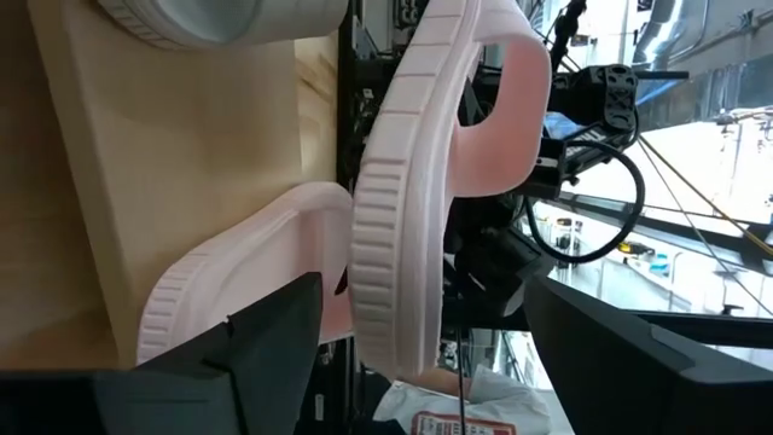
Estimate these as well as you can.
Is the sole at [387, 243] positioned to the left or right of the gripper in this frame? Looks like left.
